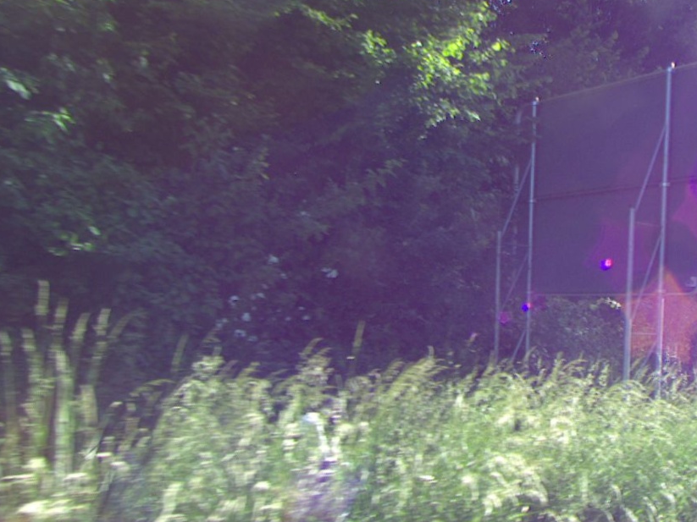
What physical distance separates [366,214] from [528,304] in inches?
132

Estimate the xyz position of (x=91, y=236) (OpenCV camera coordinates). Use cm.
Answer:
(-194, -17, 668)

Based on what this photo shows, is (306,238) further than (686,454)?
Yes

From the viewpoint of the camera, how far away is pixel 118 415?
192 inches

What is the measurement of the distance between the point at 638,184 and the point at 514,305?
2.51 meters

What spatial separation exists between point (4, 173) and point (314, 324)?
289 cm

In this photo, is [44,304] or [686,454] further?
[44,304]

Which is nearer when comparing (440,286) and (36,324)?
(36,324)

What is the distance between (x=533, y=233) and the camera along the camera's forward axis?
9361 mm

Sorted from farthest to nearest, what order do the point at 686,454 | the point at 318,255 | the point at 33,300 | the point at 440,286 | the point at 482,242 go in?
the point at 440,286
the point at 482,242
the point at 318,255
the point at 33,300
the point at 686,454

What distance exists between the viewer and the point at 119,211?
6.92 metres

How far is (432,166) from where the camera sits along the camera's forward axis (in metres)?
8.66

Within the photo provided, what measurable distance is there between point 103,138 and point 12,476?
4006 millimetres

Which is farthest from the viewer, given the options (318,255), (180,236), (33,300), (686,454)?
(318,255)

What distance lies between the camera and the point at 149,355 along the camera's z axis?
6935 mm

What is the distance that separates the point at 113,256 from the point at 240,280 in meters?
1.36

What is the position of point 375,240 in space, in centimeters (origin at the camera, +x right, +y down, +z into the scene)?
(28, -19, 819)

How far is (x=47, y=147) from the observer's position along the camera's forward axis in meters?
6.95

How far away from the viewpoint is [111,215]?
6.81 metres

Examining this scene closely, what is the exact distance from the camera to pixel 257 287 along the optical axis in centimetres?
739

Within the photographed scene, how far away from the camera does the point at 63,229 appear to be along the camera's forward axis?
638cm

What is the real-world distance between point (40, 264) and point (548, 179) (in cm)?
533

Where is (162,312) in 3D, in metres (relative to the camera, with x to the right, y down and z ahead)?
(-1.62, 0.45, 7.60)
